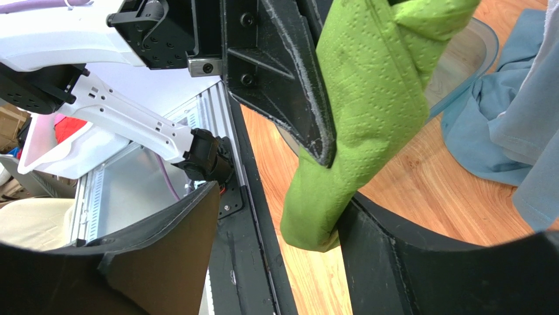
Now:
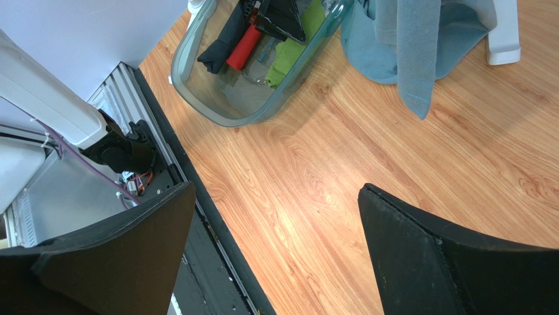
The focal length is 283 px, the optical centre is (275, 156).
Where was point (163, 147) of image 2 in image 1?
[240, 167]
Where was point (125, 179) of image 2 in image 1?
[196, 185]
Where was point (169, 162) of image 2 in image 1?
[242, 183]
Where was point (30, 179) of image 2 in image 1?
[110, 157]
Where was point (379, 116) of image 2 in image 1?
[467, 206]
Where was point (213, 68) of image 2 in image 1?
hidden
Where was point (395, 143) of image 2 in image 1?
[479, 238]
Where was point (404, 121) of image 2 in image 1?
[493, 219]
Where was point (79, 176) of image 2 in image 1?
[154, 169]
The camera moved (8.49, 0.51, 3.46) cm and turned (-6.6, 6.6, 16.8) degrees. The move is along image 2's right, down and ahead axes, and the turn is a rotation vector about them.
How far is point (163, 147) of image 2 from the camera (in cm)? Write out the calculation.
In image 1: (240, 167)
Lens distortion: small
Without the rotation = (240, 167) rotated by (6.6, -6.6, -16.8) degrees = (207, 149)
Parallax in x = 207 − 163 = 44 px
Pixels from centre = 207 − 275 = -68 px
Depth = (focal length × move right − pixels from centre × move ahead) ÷ parallax = (283 × 8.49 − (-68) × 3.46) ÷ 44 = (2402.67 − (-235.28)) ÷ 44 = 2637.95 ÷ 44 = 60.0 cm
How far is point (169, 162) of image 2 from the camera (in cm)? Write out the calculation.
In image 1: (242, 183)
Lens distortion: small
Without the rotation = (242, 183) rotated by (6.6, -6.6, -16.8) degrees = (214, 164)
Parallax in x = 214 − 169 = 45 px
Pixels from centre = 214 − 275 = -61 px
Depth = (focal length × move right − pixels from centre × move ahead) ÷ parallax = (283 × 8.49 − (-61) × 3.46) ÷ 45 = (2402.67 − (-211.06)) ÷ 45 = 2613.73 ÷ 45 = 58.1 cm
